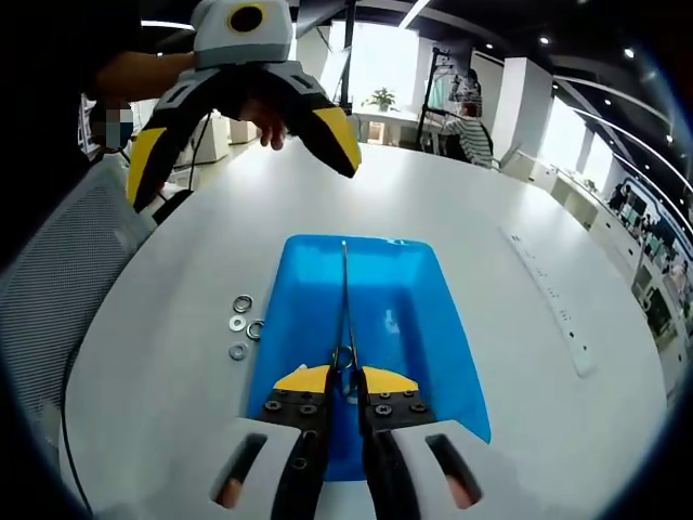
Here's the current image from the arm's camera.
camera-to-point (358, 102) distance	2.635 m
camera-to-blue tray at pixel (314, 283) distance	0.207 m
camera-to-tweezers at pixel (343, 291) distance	0.206 m
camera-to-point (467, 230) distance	0.322 m
